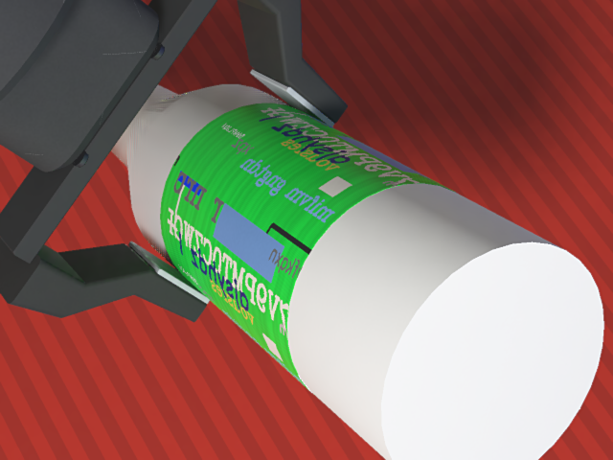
From the camera, how far is the point at x=20, y=168?
1: 19.7 inches
2: 34.9 inches
3: 109.7 inches
4: 61.9 inches
-> 1
From the camera, how far is the bottle at x=367, y=276?
1: 9.8 inches
2: 18.8 inches
-> 1
From the camera, how far is the point at x=139, y=280?
1: 12.6 inches
2: 26.9 inches
-> 1
From the camera, how far is the point at x=81, y=247?
1: 54.2 inches
2: 32.2 inches
3: 19.1 inches
-> 3
From the camera, how far is the point at x=97, y=162?
1: 11.9 inches
2: 25.3 inches
-> 1
From the camera, how far is the point at x=288, y=186?
1: 11.2 inches
2: 18.4 inches
-> 1
i need the depth for the point at x=437, y=301
1: 9.3 inches
2: 36.2 inches
3: 71.5 inches
4: 18.3 inches
-> 1
Report the depth value at the point at x=116, y=161.
1: 19.8 inches
2: 4.2 inches
3: 9.2 inches
-> 1
